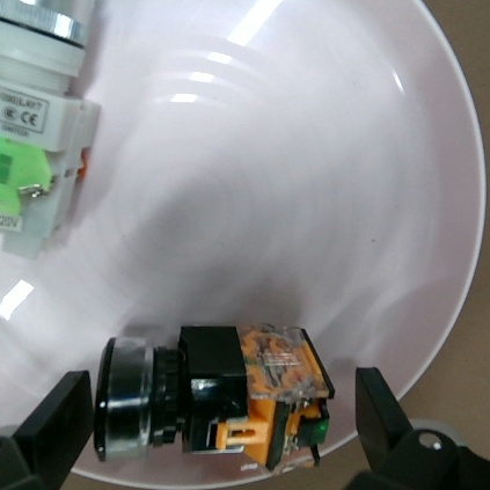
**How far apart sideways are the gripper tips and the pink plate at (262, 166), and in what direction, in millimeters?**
Probably 14 millimeters to the right.

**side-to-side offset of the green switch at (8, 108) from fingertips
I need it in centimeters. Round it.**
Estimate: 6 centimeters to the left.

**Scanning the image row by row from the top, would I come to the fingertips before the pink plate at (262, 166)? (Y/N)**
N.

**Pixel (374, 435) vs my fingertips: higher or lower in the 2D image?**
In the 2D image, pixel (374, 435) appears lower than the fingertips.

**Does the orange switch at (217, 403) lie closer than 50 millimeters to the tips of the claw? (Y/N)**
Y

